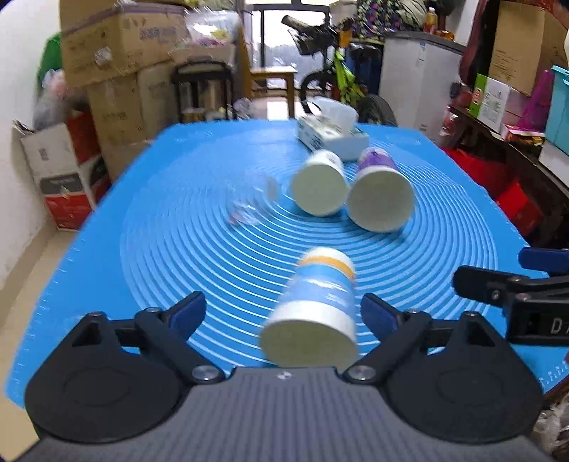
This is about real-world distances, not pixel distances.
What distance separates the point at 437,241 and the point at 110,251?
1.360ft

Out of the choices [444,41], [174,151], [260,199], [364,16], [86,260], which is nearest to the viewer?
[86,260]

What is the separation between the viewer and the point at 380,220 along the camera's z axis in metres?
0.304

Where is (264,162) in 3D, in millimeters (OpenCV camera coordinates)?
(-37, -121, 451)

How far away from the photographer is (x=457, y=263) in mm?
274

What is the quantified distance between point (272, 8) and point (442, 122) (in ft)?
7.708

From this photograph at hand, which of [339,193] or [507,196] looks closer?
[339,193]

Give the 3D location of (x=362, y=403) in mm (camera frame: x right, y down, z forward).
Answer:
(17, 38, 48)

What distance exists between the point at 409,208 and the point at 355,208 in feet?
0.214

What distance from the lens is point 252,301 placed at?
0.239m

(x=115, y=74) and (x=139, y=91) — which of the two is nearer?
(x=115, y=74)

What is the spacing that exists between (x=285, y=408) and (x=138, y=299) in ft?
0.776

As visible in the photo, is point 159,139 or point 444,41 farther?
point 444,41

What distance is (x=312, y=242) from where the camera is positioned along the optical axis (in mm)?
300

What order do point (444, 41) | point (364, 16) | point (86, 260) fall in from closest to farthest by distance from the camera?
point (86, 260)
point (444, 41)
point (364, 16)

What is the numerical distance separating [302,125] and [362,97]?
1.959 ft

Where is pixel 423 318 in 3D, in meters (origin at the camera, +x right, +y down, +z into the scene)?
(0.053, 0.033, 0.088)

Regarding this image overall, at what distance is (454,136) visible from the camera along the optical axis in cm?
109.0

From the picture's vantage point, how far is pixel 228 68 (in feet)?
2.374

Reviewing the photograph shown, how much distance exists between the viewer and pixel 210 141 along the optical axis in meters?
0.528

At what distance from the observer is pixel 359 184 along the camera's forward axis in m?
0.286

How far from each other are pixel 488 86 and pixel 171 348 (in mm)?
1314

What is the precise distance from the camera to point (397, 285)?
252 mm
